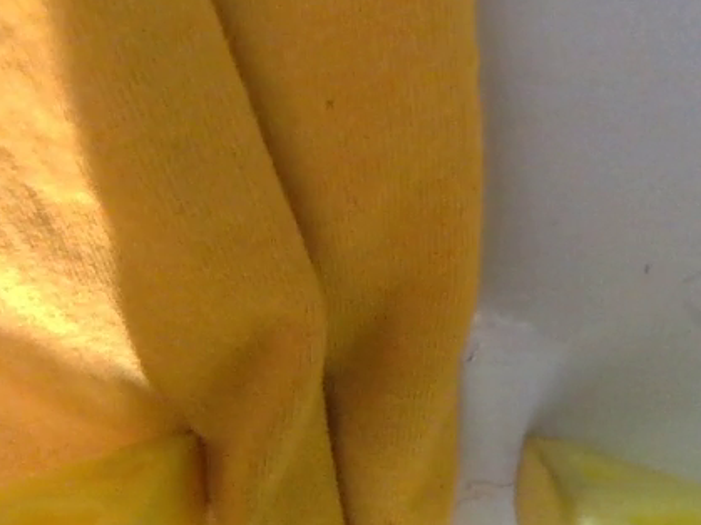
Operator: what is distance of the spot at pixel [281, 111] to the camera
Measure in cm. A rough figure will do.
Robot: Its depth is about 8 cm.
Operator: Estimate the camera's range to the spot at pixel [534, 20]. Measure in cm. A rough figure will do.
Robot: Its depth is about 7 cm.
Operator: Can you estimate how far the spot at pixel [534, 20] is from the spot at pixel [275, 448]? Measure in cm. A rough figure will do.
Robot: approx 6 cm
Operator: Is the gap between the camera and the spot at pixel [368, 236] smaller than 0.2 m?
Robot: yes
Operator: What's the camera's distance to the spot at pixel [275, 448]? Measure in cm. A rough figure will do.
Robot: Approximately 8 cm.
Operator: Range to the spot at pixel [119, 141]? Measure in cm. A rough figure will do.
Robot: Maybe 7 cm.
